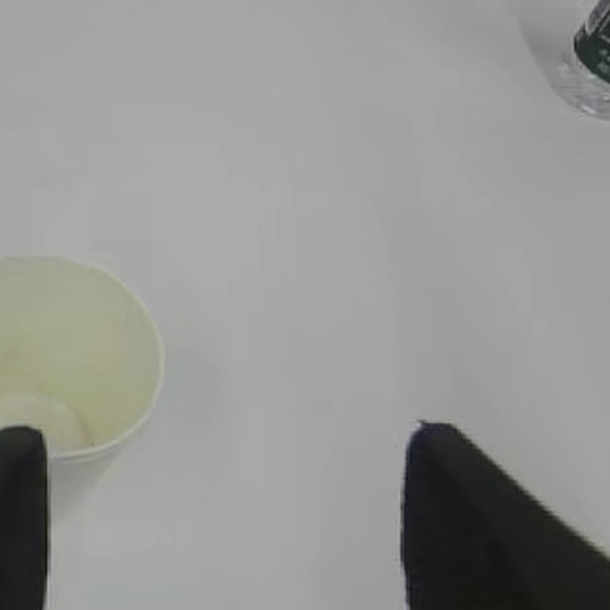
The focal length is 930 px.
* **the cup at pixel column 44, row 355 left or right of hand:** left
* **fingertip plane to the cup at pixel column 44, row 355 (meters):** 0.203
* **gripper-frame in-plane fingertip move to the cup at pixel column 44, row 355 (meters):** 0.065 to the left and 0.085 down
